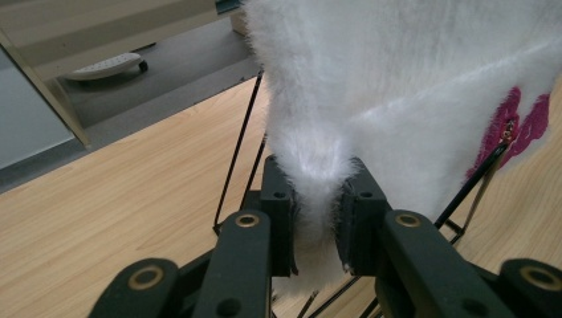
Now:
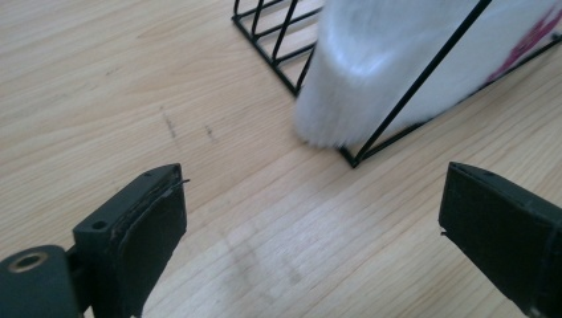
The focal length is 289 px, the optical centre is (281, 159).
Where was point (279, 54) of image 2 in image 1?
hidden
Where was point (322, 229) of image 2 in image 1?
out of view
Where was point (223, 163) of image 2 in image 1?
out of view
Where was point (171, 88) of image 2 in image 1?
hidden
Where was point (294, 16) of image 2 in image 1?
hidden
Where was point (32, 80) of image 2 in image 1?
[46, 302]
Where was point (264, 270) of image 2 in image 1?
out of view
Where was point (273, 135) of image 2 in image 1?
out of view
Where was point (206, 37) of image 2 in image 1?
[193, 246]
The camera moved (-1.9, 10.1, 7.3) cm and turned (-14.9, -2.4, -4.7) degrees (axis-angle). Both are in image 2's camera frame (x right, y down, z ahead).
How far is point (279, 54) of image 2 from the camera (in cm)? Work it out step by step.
Same point in image 1: hidden, so can't triangulate
Depth ≈ 21.7 cm
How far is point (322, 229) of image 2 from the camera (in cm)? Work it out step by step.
Same point in image 1: out of view, so can't triangulate
Depth ≈ 15.5 cm
